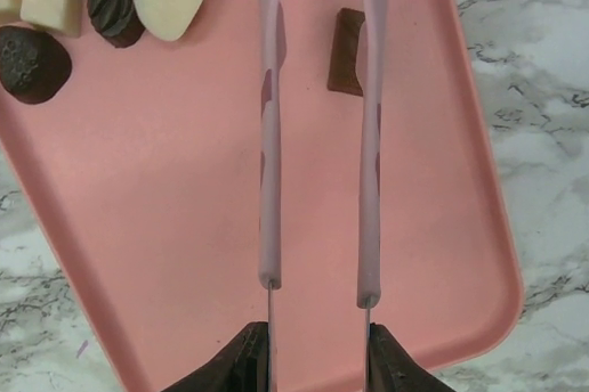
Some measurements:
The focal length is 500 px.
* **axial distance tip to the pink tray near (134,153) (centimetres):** 12.0
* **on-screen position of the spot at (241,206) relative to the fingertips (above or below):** above
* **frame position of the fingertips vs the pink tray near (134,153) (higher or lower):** lower
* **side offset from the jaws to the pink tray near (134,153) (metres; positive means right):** -0.095
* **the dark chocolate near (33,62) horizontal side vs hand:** left
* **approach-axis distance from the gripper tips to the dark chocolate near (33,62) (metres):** 0.130
